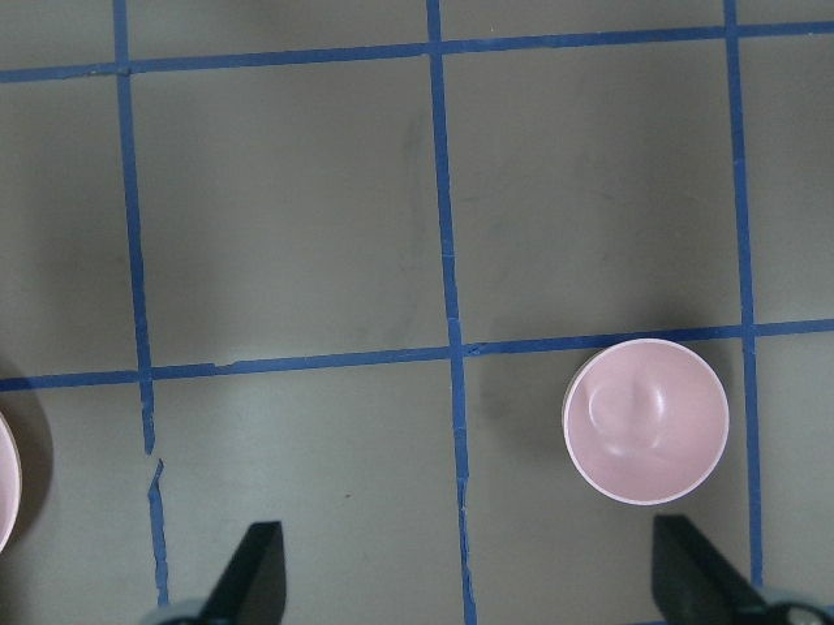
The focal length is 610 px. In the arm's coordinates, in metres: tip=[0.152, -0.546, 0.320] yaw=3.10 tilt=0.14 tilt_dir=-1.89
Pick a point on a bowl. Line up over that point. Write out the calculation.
Bowl: at (644, 419)
Going straight down, the gripper lands at: (424, 398)
Gap right in the picture ≈ 0.173 m
Gap up in the picture ≈ -0.021 m
Picture right, in the arm's axes = (cos(yaw), sin(yaw)) = (cos(3.10), sin(3.10)) = (-0.999, 0.042)
Picture up, in the arm's axes = (-sin(yaw), cos(yaw)) = (-0.042, -0.999)
Move = gap right × picture right + gap up × picture up = 0.173 × (-0.999, 0.042) + (-0.021) × (-0.042, -0.999) = (-0.172, 0.028) m
Goal = tip + move = (0.152, -0.546) + (-0.172, 0.028) = (-0.020, -0.518) m
Distance to move = √((-0.172)² + 0.028²) = 0.174 m
Lined up before moving (within 0.02 m)? 0.174 ≥ 0.02, so no
